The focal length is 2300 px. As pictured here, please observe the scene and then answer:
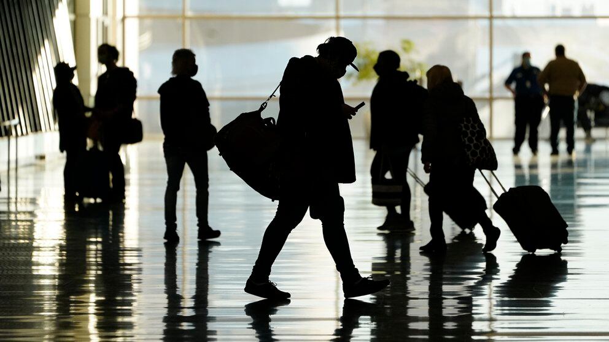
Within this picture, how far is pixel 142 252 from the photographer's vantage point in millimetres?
15016

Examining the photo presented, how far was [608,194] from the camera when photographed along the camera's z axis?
23687 millimetres

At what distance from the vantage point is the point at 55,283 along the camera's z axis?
12531mm

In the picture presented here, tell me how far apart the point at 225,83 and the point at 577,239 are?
3605cm

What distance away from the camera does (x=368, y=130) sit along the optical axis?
1889 inches

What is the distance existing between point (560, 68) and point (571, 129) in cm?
242

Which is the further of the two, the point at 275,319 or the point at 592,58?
the point at 592,58

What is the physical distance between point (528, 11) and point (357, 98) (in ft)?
15.0

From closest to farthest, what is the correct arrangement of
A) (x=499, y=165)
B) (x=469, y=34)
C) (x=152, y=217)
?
(x=152, y=217)
(x=499, y=165)
(x=469, y=34)

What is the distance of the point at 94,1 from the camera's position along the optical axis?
152ft

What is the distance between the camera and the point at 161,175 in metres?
29.4

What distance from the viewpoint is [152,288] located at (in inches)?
478

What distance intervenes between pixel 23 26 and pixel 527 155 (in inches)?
327

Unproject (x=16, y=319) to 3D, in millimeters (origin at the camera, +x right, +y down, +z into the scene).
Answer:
(-1311, 677, 10445)

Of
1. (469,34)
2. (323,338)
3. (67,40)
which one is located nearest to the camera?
(323,338)

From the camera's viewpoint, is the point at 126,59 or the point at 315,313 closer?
the point at 315,313

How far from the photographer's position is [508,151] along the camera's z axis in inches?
1601

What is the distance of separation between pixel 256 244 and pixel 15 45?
19.3m

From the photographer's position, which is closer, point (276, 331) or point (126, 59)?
point (276, 331)

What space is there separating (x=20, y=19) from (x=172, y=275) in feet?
75.4

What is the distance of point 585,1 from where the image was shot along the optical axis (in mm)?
53375

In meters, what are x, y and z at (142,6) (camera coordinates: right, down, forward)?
(-3.69, -3.76, 52.37)

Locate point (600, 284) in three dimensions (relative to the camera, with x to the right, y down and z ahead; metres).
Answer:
(1.59, 0.61, 12.38)
